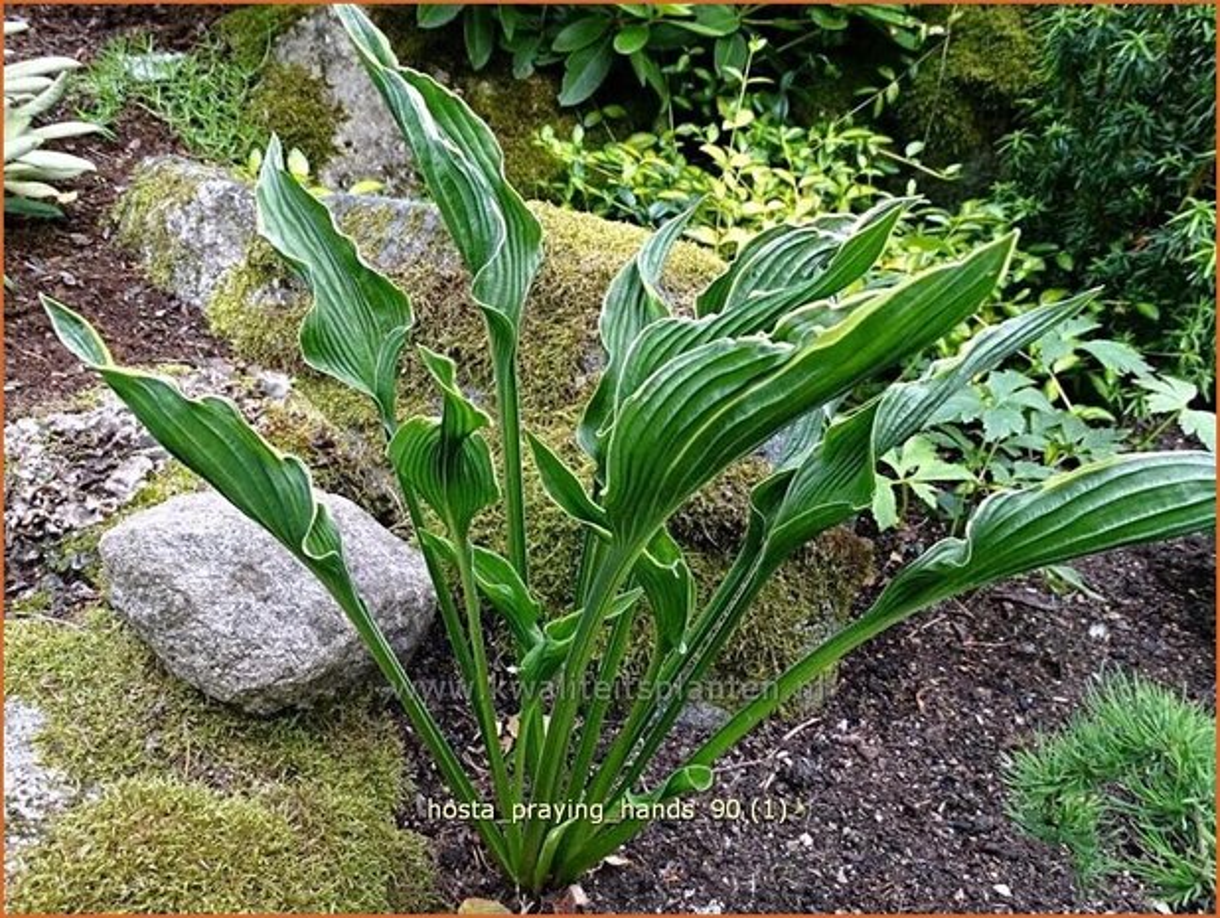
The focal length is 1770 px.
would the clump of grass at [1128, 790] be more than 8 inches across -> no
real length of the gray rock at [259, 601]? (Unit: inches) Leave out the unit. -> 7.3
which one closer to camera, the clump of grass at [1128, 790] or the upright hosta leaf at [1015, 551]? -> upright hosta leaf
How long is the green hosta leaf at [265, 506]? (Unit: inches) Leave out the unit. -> 13.4
